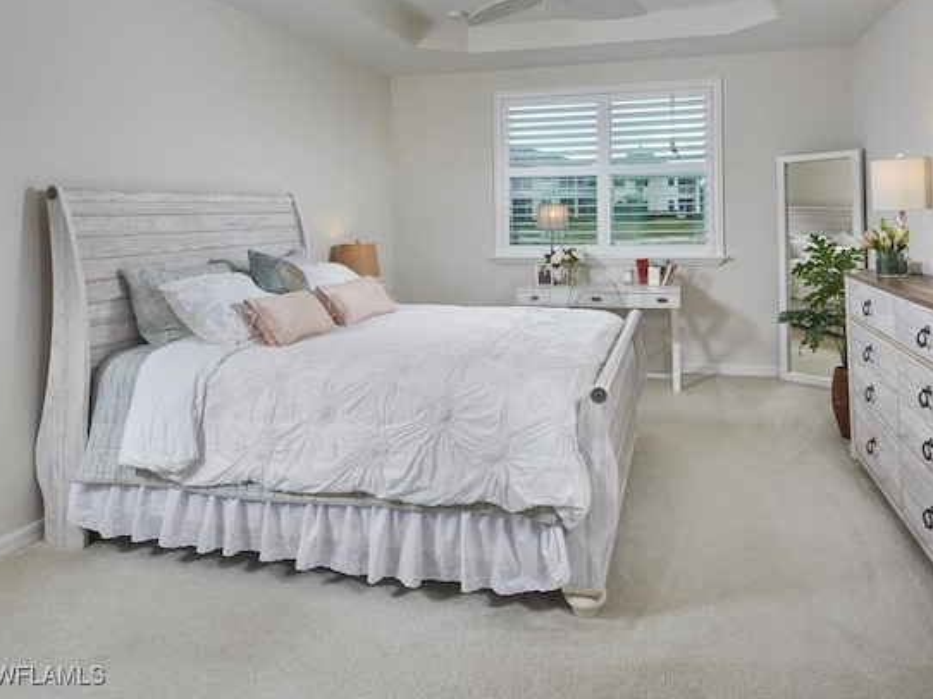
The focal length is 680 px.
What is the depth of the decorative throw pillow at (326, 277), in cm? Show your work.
Endpoints: (307, 286), (359, 274)
Physical span: about 30.4 cm
Span in the image = sqrt((359 - 307)^2 + (286 - 274)^2) = 53 px
Distance = focal length * physical span / span in the image = 680 * 30.4 / 53 = 390.0 cm
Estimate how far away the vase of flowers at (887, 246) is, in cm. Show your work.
Endpoints: (883, 217), (883, 275)
Physical span: about 27.8 cm
Span in the image = 275 - 217 = 58 px
Distance = focal length * physical span / span in the image = 680 * 27.8 / 58 = 325.9 cm
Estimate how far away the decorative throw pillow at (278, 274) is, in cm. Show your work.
Endpoints: (248, 268), (308, 283)
Physical span: about 31.9 cm
Span in the image = sqrt((308 - 248)^2 + (283 - 268)^2) = 62 px
Distance = focal length * physical span / span in the image = 680 * 31.9 / 62 = 349.9 cm
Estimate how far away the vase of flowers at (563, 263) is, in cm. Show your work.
Endpoints: (564, 247), (564, 284)
Physical span: about 30.6 cm
Span in the image = 284 - 247 = 37 px
Distance = focal length * physical span / span in the image = 680 * 30.6 / 37 = 562.4 cm
